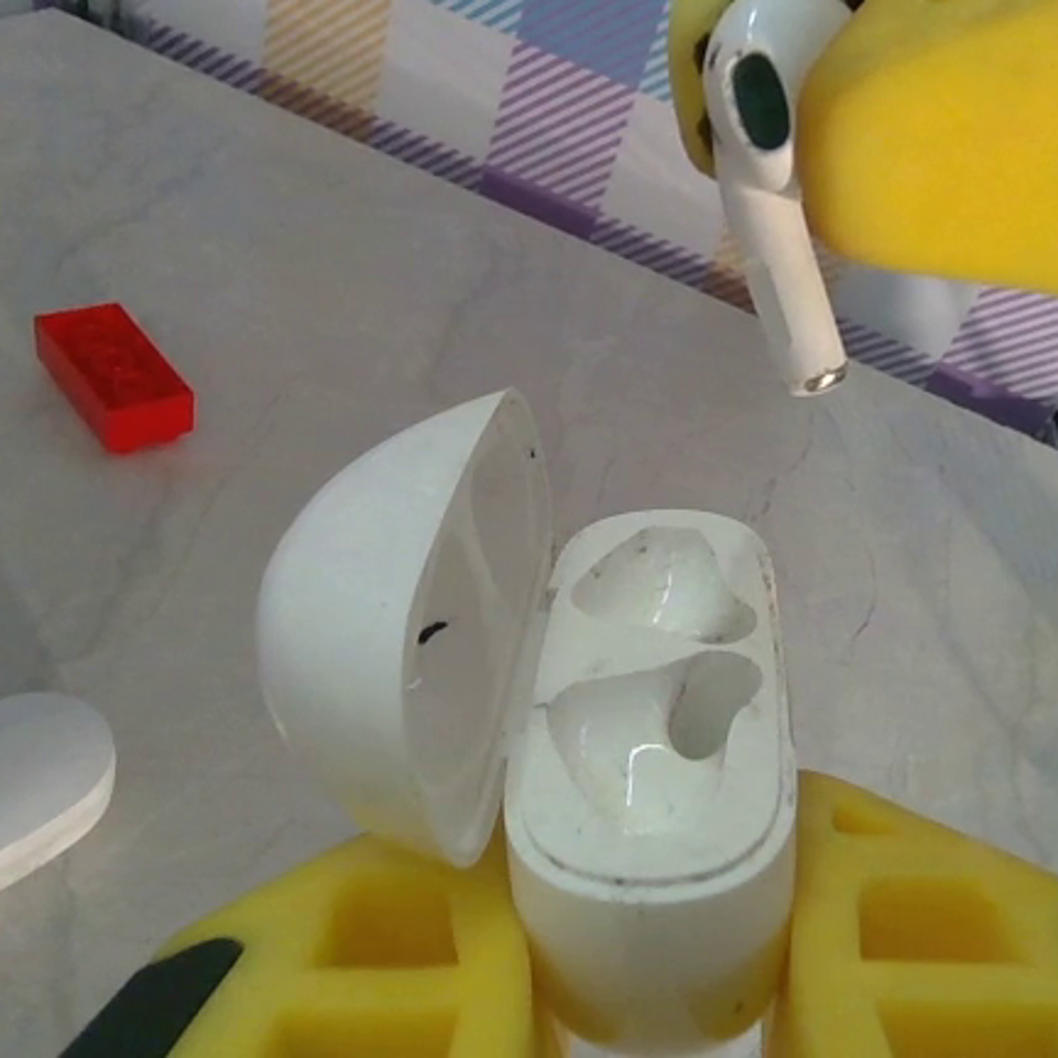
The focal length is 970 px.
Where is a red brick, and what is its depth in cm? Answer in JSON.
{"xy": [113, 373], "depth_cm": 35.5}
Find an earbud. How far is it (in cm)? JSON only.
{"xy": [767, 177], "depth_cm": 6.9}
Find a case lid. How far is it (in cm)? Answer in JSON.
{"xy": [402, 618], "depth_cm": 5.8}
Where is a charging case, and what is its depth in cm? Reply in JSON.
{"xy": [645, 740], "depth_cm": 6.8}
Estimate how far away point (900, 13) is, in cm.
6.1
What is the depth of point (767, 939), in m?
0.062
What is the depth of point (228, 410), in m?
0.392
